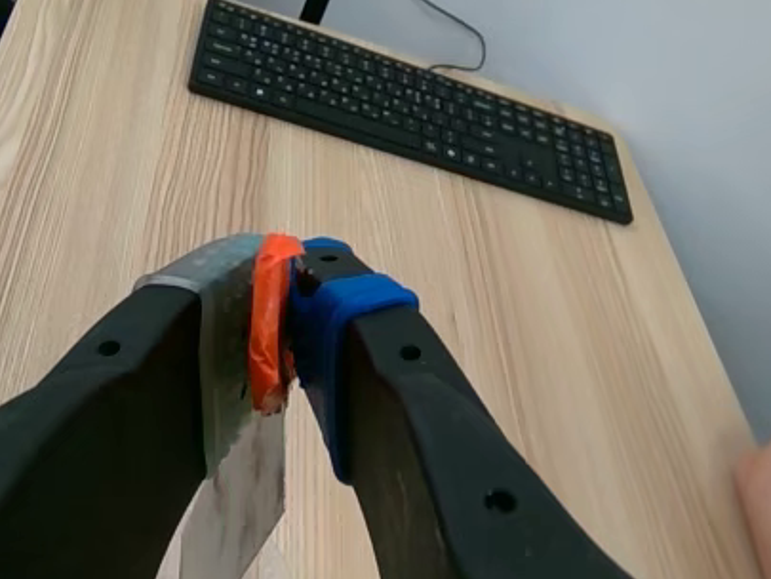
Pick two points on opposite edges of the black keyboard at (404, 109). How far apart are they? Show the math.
Real span ≈ 40.7 cm
Opposite edges: (199, 43), (622, 181)
Span in pixels = √((622 - 199)² + (181 - 43)²) = 445 px
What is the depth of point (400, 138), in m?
0.624
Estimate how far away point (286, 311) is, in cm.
11.9
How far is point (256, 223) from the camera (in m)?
0.517
